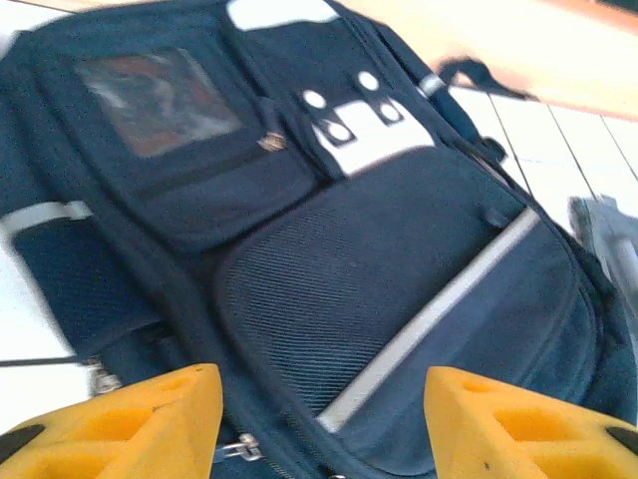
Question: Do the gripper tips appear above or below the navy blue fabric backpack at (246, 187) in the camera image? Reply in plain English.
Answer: In the camera image, the gripper tips are below the navy blue fabric backpack at (246, 187).

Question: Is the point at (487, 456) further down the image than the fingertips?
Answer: Yes.

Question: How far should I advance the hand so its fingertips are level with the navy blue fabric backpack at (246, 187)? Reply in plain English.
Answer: Ignoring sideways offset, the navy blue fabric backpack at (246, 187) is ahead of the fingertips along the tool axis by 16.3 cm.

